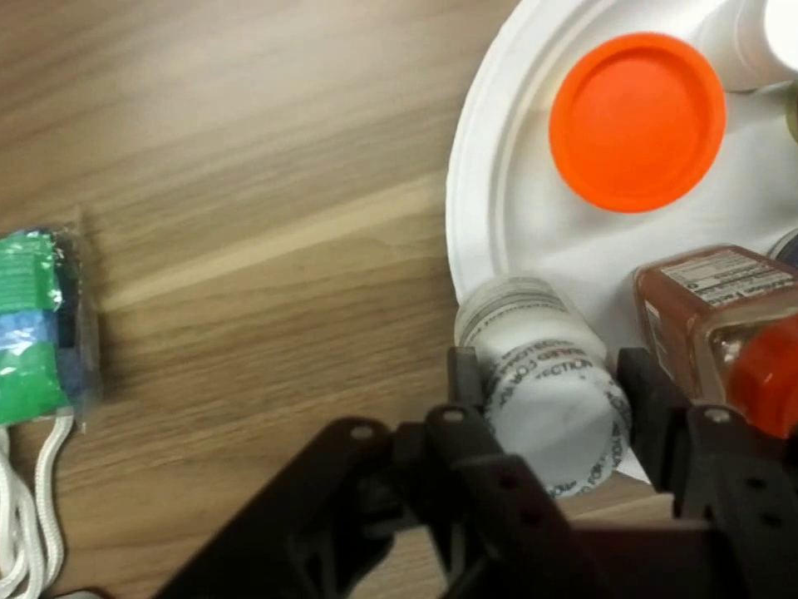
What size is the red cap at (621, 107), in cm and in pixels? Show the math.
Physical size ≈ 5.0 cm
Endpoints: (577, 63), (697, 183)
Apparent size = √((697 - 577)² + (183 - 63)²) = 170 px
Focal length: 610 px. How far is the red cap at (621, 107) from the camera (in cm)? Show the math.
Distance = focal length · physical size / apparent size = 610 · 5.0 / 170 = 17.9 cm
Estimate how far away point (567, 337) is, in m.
0.163
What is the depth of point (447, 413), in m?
0.126
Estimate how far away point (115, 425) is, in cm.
27.3
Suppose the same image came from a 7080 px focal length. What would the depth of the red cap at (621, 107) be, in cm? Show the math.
Distance = focal length · physical size / apparent size = 7080 · 5.0 / 170 = 208.2 cm
